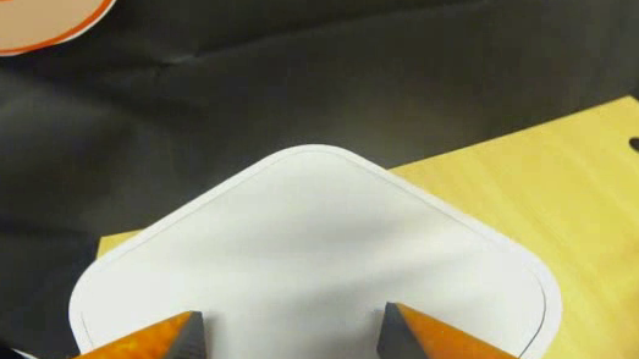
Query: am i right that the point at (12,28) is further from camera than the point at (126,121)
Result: no
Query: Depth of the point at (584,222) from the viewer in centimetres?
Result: 51.2 centimetres
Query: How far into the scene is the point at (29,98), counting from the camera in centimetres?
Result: 35.9 centimetres
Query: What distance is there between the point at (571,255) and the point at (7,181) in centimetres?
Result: 80.8 centimetres
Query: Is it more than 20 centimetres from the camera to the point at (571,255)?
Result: yes
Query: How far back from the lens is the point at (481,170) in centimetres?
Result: 63.4 centimetres
